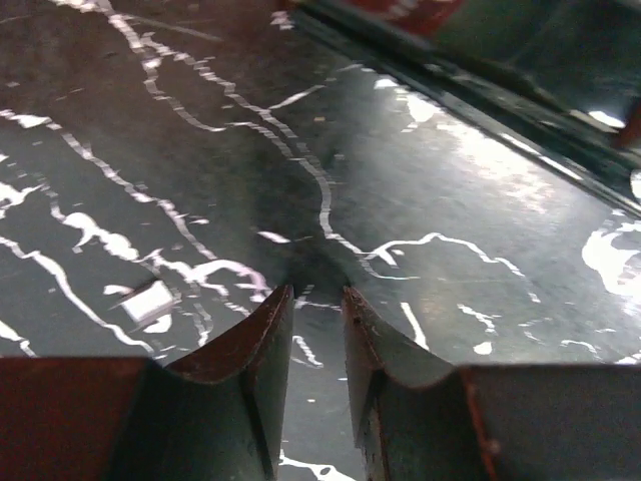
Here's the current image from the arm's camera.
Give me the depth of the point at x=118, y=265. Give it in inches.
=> around 6in
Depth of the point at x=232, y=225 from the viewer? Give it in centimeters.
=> around 14cm
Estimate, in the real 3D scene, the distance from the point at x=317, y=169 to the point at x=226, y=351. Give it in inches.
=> around 3in
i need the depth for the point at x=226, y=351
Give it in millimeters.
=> around 83mm
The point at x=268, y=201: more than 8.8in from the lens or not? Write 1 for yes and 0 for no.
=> 0
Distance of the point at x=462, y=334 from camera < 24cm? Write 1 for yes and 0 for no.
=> 1
